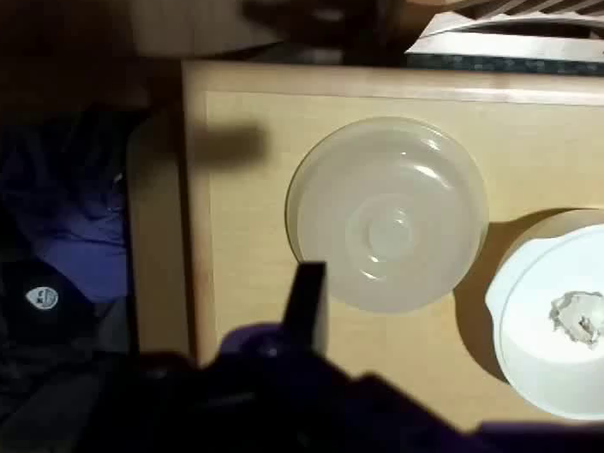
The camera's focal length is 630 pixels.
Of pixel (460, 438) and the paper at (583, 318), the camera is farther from the paper at (583, 318).
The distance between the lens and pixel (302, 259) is 61.4 cm.
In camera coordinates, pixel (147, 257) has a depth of 76.1 cm.
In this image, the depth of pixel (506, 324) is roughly 66.5 cm.
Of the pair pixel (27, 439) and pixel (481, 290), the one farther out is pixel (27, 439).
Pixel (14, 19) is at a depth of 140.9 cm.
